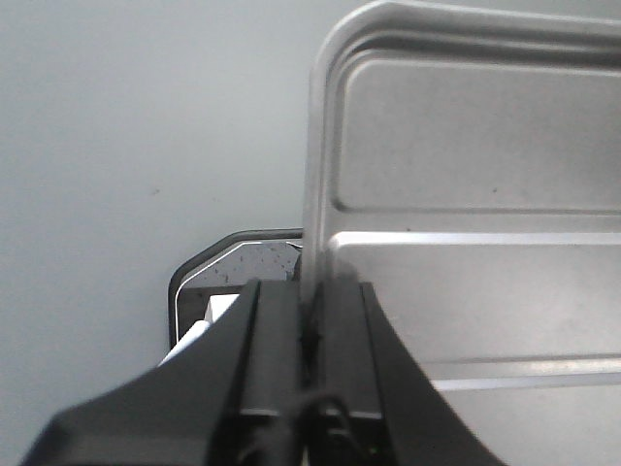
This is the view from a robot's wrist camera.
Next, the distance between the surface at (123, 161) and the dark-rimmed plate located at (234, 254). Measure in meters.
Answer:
The distance is about 0.263 m.
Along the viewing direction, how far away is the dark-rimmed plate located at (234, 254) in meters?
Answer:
About 0.920 m from the camera.
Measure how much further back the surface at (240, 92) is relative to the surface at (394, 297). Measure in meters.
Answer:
Looks like 0.729 m.
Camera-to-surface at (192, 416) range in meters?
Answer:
Estimated at 0.066 m.
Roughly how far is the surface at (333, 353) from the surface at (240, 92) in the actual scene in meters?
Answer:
Estimated: 0.823 m.
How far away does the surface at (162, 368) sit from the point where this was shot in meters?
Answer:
The surface at (162, 368) sits about 0.078 m away.
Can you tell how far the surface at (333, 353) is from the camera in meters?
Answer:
The depth is 0.090 m.
